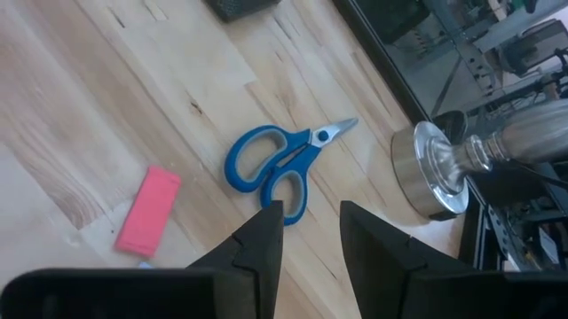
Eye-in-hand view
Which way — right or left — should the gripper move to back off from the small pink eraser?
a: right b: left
a
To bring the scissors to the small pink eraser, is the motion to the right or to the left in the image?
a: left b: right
a
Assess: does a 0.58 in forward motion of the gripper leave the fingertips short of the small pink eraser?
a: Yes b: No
a
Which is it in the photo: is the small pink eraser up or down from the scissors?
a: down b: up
a
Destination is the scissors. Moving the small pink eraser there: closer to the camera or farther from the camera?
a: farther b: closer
a
